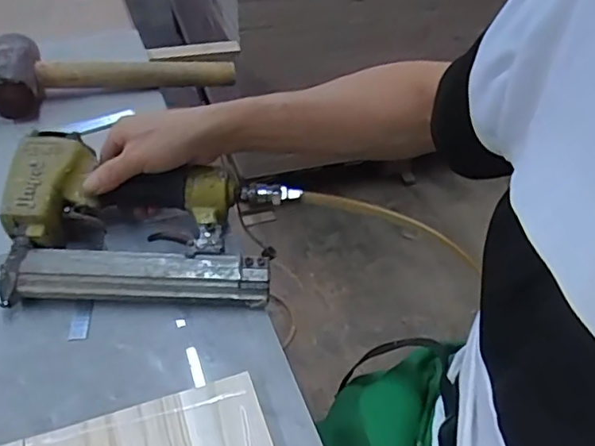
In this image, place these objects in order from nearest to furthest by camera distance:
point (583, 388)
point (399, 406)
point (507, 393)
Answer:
point (583, 388), point (507, 393), point (399, 406)

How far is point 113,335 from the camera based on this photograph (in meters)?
0.432

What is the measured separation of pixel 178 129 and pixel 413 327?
0.954m

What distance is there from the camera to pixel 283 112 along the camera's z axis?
1.531 ft

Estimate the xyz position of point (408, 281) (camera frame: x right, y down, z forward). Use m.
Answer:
(0.264, 0.139, 1.311)

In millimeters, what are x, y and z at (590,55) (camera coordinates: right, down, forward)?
(125, -71, 235)

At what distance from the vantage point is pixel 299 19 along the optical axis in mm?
1160

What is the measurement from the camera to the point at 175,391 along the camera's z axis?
0.402 m

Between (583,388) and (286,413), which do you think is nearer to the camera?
(583,388)

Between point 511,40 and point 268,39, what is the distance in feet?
3.100

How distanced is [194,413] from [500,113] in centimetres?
27.7

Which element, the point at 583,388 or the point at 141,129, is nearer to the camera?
the point at 583,388

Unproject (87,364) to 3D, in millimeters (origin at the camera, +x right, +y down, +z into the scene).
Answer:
(-157, 106, 414)

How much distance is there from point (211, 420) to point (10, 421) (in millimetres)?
138

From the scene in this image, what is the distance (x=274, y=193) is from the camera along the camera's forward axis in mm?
506

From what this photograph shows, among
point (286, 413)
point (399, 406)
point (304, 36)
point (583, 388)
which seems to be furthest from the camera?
point (304, 36)

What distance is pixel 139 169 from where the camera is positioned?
471 mm

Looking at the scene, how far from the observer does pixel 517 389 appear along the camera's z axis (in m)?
0.267

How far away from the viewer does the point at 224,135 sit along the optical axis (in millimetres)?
466

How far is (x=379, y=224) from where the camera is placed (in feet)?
4.602

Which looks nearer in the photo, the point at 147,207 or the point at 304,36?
the point at 147,207

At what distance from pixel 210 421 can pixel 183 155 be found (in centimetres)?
21.5

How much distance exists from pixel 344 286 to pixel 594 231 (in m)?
1.165
